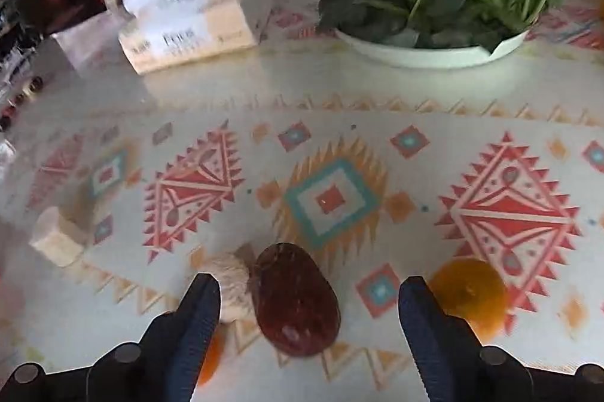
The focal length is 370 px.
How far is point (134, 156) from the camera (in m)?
0.26
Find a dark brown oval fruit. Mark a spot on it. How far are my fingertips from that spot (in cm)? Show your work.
Where the fingertips would meet: pixel (310, 287), depth: about 12.9 cm
Dark brown oval fruit: pixel (298, 309), depth: about 13.0 cm
Ahead = object depth - fingertip depth = 13.0 - 12.9 = 0.1 cm
Right of the fingertips: about -0.4 cm
Down from the fingertips: about 0.9 cm
Distance = sqrt(ahead^2 + right^2 + down^2) = sqrt(0.1^2 + (-0.4)^2 + 0.9^2) = 1.0 cm
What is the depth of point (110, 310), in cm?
17.9
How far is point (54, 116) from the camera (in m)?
0.38
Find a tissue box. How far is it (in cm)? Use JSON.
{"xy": [155, 42], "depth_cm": 31.2}
